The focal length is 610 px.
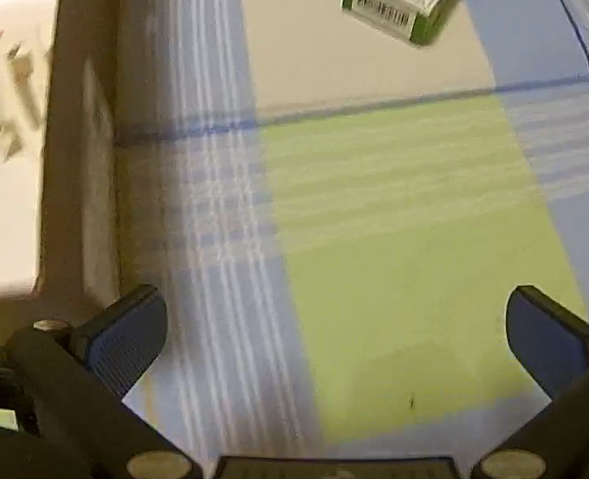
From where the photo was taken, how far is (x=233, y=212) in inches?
12.11

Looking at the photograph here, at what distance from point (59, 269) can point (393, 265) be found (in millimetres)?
170

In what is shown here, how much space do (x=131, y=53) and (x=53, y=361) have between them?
0.288 m

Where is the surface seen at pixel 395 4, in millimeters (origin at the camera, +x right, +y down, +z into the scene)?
(58, -136, 331)

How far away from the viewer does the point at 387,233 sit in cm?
30.7

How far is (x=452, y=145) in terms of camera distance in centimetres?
32.7

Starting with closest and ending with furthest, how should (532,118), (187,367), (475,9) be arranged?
(187,367) → (532,118) → (475,9)

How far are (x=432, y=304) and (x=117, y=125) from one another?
0.193 metres

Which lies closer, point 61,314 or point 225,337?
point 61,314

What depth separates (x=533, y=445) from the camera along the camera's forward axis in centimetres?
6.7

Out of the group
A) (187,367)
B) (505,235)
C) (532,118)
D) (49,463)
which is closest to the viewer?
(49,463)

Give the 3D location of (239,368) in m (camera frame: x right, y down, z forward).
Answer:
(-0.026, 0.060, 0.278)

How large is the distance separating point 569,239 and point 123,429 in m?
0.291

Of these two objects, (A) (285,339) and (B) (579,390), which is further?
(A) (285,339)

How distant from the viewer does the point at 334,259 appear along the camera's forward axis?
0.984 ft

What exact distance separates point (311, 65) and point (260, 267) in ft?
0.414

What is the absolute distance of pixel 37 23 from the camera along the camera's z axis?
13.45 inches

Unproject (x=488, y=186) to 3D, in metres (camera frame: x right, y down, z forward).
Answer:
(0.106, -0.028, 0.319)

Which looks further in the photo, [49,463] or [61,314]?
[61,314]

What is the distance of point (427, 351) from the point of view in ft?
0.929

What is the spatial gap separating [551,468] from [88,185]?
0.209 m

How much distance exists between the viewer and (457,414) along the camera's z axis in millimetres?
271

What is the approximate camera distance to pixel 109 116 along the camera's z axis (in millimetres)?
301
